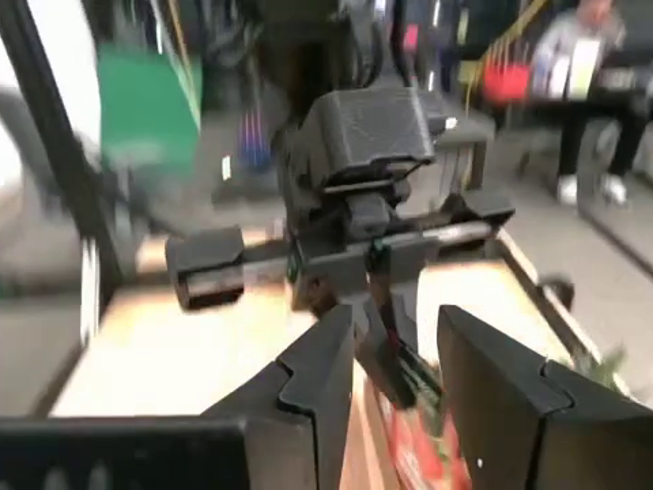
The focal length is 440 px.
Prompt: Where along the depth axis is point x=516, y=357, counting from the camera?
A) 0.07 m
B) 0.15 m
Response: A) 0.07 m

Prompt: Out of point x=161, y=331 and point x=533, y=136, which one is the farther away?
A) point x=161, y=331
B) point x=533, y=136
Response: B) point x=533, y=136

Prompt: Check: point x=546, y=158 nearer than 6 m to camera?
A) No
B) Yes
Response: B) Yes

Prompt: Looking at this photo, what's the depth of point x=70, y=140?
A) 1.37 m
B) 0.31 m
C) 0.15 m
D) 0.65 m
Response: D) 0.65 m

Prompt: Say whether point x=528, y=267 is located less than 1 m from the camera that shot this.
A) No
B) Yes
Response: B) Yes

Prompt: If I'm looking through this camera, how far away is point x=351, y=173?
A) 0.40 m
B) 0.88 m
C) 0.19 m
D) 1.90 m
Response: C) 0.19 m

